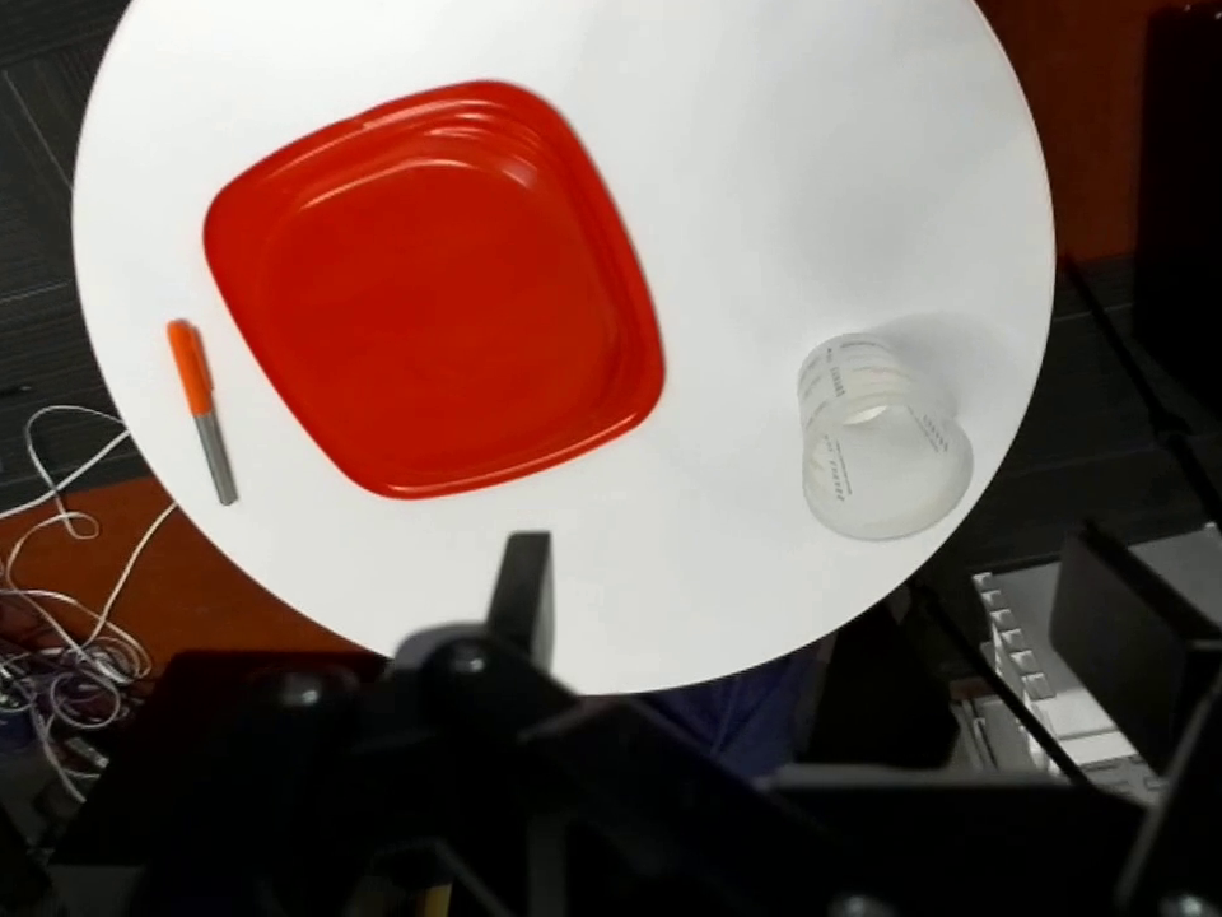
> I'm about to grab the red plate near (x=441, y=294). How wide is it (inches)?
Roughly 9.9in
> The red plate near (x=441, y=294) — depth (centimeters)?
Roughly 57.5cm
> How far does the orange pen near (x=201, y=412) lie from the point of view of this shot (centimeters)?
Roughly 63.5cm
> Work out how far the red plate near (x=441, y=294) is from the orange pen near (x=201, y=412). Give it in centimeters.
Roughly 19.7cm
